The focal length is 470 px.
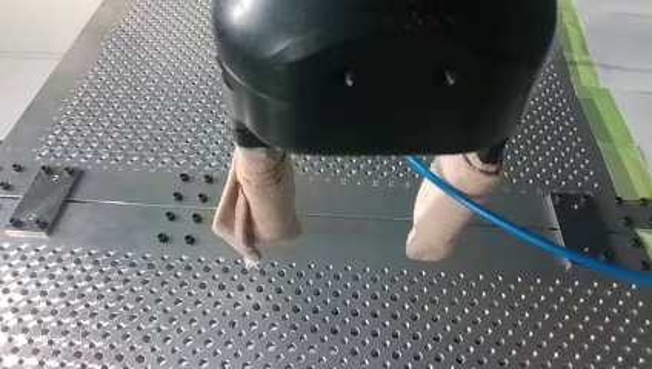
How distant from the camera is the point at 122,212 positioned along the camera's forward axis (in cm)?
54.5

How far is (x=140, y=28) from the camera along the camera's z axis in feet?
2.575

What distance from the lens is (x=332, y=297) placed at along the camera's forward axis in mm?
482

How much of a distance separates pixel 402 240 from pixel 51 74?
0.580 metres

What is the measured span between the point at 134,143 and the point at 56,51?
1.066ft

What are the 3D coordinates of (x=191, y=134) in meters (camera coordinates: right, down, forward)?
(-0.188, -0.087, 0.628)

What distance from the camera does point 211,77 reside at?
705mm

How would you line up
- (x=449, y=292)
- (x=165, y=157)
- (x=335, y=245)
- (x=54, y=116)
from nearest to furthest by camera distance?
(x=449, y=292) → (x=335, y=245) → (x=165, y=157) → (x=54, y=116)

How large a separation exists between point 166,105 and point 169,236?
230 mm

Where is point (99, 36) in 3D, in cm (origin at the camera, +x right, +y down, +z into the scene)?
(-38.1, -26.7, 76.9)

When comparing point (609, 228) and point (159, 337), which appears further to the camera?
point (609, 228)

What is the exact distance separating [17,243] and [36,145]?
15.8 cm

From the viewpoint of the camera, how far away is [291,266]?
19.79 inches

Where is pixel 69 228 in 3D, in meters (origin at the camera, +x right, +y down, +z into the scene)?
(-0.296, 0.033, 0.531)

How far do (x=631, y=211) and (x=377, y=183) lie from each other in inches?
11.76

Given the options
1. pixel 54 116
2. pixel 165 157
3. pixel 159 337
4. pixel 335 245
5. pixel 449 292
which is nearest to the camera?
pixel 159 337

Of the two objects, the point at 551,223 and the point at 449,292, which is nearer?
the point at 449,292

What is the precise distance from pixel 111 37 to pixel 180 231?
0.427 metres

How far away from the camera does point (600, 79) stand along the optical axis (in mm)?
712

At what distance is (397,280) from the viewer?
494 mm

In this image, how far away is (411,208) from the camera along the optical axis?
0.554 meters

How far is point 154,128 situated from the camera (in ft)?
2.083
